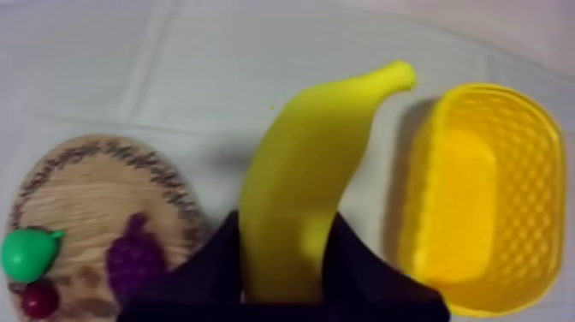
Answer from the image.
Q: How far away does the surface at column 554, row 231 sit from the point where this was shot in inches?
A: 10.6
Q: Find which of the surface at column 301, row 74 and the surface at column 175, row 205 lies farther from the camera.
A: surface at column 301, row 74
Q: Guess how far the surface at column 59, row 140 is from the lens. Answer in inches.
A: 13.9
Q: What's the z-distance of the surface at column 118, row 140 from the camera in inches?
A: 13.6
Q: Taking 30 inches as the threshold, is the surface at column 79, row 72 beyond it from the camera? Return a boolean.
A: False
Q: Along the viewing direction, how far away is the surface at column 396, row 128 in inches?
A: 14.9
